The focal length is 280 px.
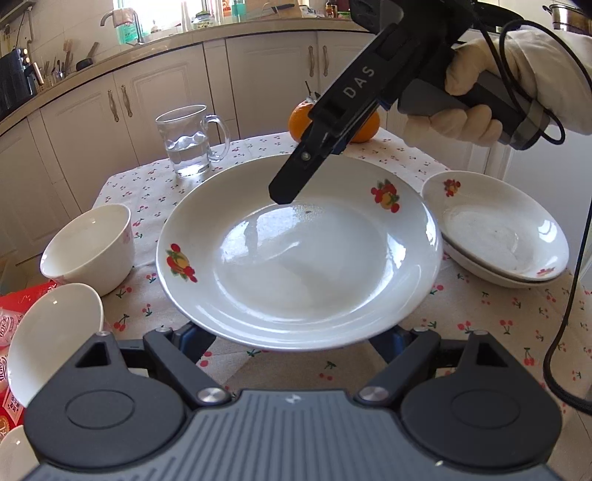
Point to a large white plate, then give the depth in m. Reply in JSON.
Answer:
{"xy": [296, 259], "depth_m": 0.185}

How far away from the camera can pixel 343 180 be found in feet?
0.711

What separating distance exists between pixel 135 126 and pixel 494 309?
1209 millimetres

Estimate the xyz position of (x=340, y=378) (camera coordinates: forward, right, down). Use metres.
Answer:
(0.162, 0.030, 0.084)

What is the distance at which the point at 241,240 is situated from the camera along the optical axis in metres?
0.195

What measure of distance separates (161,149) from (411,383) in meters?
1.199

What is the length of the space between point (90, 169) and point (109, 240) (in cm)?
101.1

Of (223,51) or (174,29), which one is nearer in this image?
(223,51)

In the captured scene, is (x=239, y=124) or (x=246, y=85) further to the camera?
(x=239, y=124)

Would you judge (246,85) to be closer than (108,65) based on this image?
No

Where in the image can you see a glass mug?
(188,140)

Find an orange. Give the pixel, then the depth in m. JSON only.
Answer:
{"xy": [296, 122], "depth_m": 0.411}

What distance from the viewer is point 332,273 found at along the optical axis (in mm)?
175

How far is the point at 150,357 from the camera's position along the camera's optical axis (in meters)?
0.080

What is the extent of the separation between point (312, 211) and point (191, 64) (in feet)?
3.270

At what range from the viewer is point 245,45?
2.775 ft

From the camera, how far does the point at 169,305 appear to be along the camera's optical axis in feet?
0.704

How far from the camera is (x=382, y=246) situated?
18.2 centimetres

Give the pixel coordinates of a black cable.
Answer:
[570,296]

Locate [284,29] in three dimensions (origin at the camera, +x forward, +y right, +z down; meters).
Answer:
(0.816, -0.033, -0.847)

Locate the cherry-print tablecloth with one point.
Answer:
[481,326]

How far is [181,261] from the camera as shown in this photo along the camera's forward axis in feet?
0.526
